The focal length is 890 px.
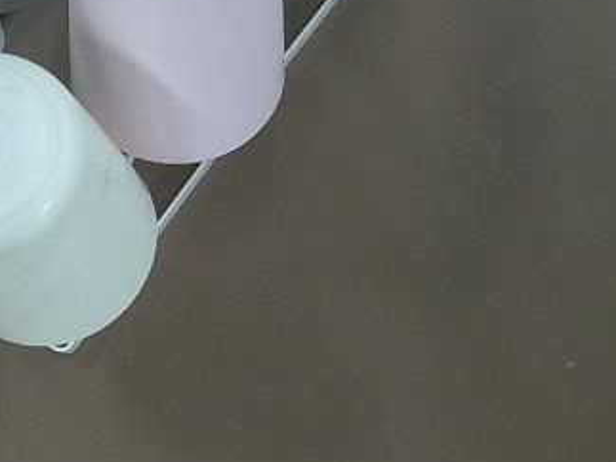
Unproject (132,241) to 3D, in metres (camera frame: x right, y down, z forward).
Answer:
(-0.053, 0.003, 0.267)

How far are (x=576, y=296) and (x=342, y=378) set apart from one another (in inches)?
4.23

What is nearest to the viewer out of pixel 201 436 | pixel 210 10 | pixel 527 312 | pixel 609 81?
pixel 210 10

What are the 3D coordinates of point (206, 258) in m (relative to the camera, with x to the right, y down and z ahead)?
(-0.043, 0.012, 0.378)

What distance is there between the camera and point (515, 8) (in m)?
0.42

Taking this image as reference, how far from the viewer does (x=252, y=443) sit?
1.198 ft

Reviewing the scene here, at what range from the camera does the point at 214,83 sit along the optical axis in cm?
26.4

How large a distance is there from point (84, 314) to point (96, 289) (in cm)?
1.2

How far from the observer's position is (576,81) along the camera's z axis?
41.5cm

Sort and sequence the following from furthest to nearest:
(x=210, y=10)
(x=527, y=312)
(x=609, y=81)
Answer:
1. (x=609, y=81)
2. (x=527, y=312)
3. (x=210, y=10)

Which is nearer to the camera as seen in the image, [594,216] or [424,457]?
[424,457]

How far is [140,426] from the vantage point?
361 millimetres

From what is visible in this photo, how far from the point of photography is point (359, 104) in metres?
0.40

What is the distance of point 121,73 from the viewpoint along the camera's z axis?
0.26 m

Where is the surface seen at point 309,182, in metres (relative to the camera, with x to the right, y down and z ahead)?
(0.001, -0.021, 0.390)

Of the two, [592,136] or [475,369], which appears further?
[592,136]

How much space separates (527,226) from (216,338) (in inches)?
5.66

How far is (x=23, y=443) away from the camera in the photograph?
353 millimetres

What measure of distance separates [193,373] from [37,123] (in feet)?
0.57

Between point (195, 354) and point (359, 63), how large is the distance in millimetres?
149

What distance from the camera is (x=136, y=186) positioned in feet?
0.91

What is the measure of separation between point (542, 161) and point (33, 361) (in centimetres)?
23.7

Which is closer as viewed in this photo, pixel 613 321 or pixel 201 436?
pixel 201 436
